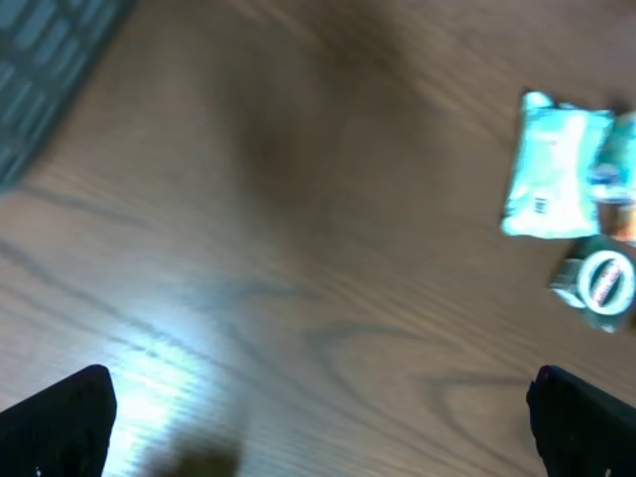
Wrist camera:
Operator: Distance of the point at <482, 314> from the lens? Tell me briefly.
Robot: Its depth is about 37.5 centimetres.
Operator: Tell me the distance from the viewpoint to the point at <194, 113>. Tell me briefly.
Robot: Roughly 32.8 centimetres from the viewpoint.
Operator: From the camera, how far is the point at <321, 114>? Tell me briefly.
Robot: It's about 34.7 centimetres away.
